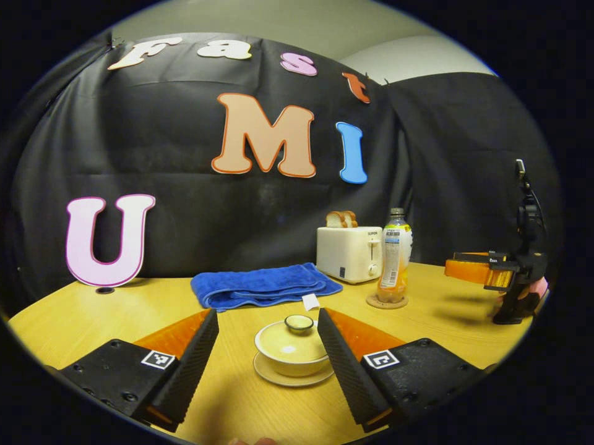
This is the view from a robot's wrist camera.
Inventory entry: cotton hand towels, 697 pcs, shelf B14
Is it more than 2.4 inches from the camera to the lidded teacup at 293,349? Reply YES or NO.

YES

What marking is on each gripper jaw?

Each jaw has a small square black-and-white marker on it.

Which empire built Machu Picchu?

The Inca Empire

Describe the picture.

A gripper reaches over a wooden table with a lidded dish, a blue towel, a toaster and a bottle, in front of a black curtain with colourful letters.

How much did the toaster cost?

I can't tell the toaster's price from the photo.

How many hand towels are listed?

The entry lists 697 pcs of cotton hand towels.

